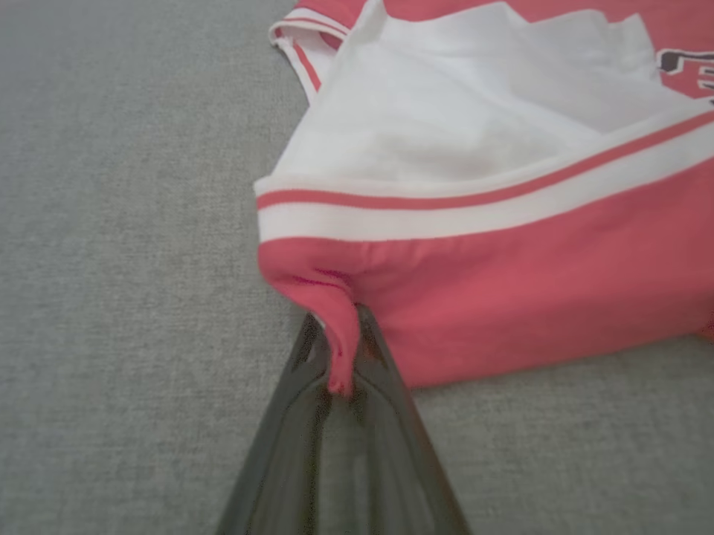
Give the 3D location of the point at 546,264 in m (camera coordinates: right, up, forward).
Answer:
(0.051, 0.001, 0.100)

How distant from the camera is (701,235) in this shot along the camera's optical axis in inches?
3.91

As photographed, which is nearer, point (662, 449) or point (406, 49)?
point (662, 449)

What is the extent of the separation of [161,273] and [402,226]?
0.242ft

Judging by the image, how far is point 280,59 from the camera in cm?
16.8

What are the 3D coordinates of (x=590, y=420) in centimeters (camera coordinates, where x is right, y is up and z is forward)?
(5.9, -3.9, 9.1)

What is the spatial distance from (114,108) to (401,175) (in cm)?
13.0

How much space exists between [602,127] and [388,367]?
109 millimetres

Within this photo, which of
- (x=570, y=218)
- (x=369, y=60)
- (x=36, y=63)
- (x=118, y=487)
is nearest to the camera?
(x=118, y=487)

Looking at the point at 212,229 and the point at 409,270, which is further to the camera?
the point at 212,229

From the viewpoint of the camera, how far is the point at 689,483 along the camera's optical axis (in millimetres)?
85

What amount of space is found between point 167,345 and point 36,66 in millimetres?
185

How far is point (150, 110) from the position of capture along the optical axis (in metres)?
0.149

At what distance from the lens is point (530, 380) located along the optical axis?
96 mm

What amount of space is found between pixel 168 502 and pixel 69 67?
20.5 cm

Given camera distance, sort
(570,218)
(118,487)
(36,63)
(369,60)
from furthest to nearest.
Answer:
(36,63) → (369,60) → (570,218) → (118,487)

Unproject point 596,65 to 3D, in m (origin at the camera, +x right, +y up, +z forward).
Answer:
(0.091, 0.077, 0.141)

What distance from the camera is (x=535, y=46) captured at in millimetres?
145

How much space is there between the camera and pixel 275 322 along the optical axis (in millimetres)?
101

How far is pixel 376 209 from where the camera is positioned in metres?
0.099

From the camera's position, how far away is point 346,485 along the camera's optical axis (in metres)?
0.082

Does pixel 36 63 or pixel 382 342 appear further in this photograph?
pixel 36 63
